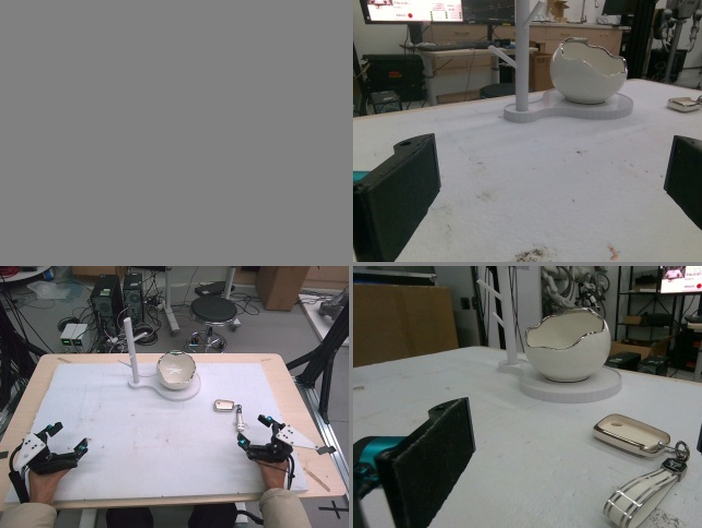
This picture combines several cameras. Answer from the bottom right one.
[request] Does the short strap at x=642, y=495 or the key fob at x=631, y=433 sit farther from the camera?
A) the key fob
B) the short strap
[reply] A
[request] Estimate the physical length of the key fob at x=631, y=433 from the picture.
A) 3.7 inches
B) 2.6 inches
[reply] B
